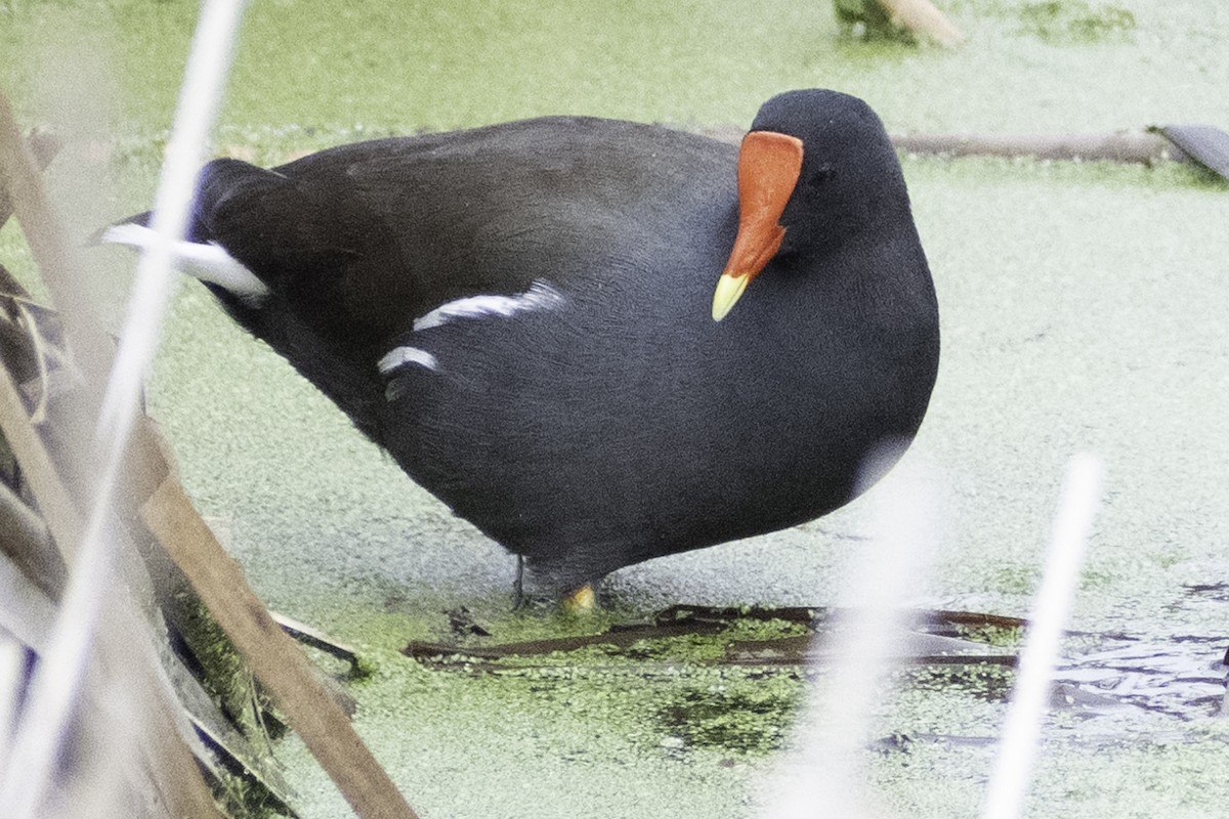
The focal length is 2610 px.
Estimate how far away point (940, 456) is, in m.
0.81
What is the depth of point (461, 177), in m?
0.71
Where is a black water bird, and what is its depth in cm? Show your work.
Location: (598, 317)
Edges: (107, 238), (936, 354)
Span in the image = sqrt((936 - 107)^2 + (354 - 238)^2) = 837 px
True span: about 22.0 cm
Depth = focal length * true span / span in the image = 2610 * 22.0 / 837 = 68.6 cm
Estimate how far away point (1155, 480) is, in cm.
78.6
